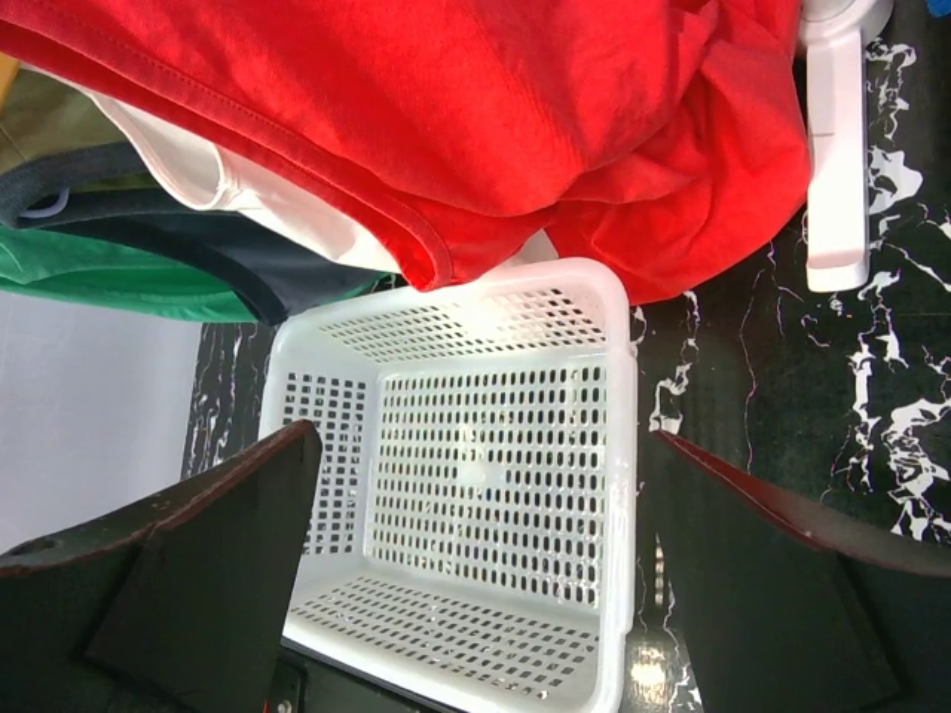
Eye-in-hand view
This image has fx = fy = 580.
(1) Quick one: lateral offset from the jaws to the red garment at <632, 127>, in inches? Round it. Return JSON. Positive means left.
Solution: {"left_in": -3}
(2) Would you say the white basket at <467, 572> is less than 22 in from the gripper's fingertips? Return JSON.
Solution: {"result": true}
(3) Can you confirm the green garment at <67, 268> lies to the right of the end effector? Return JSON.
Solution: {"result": false}
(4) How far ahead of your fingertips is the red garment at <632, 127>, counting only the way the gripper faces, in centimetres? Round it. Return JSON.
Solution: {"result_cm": 19}
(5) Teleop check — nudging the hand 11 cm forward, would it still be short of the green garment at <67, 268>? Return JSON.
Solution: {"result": true}
